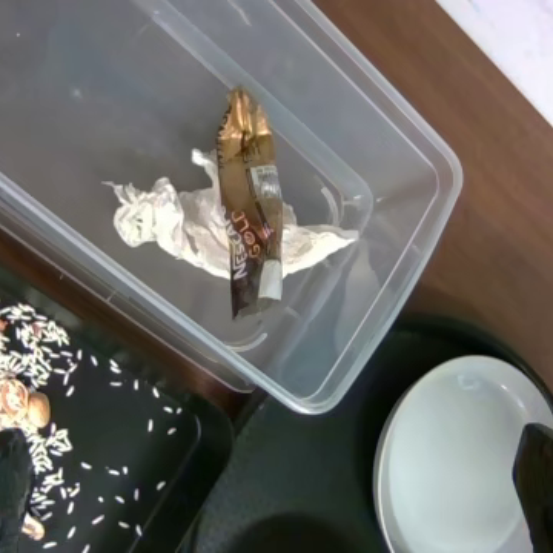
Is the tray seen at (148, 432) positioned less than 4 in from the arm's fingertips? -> nope
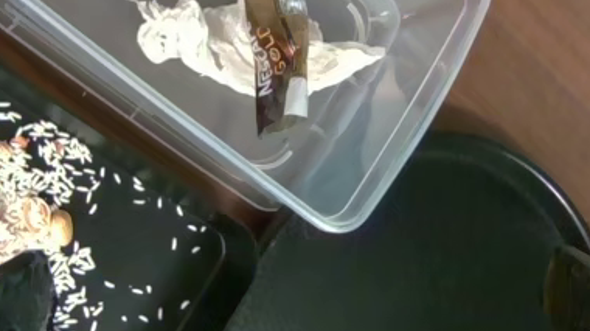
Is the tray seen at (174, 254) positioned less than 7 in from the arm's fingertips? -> nope
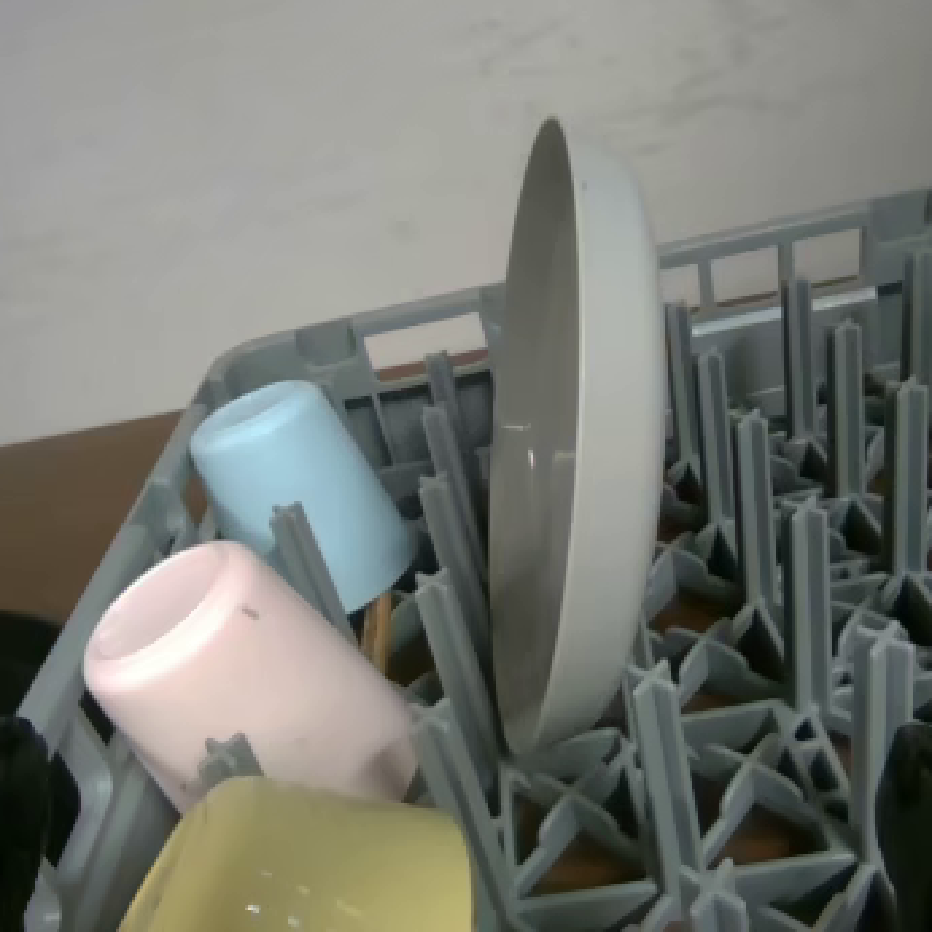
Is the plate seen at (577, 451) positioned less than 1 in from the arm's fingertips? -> nope
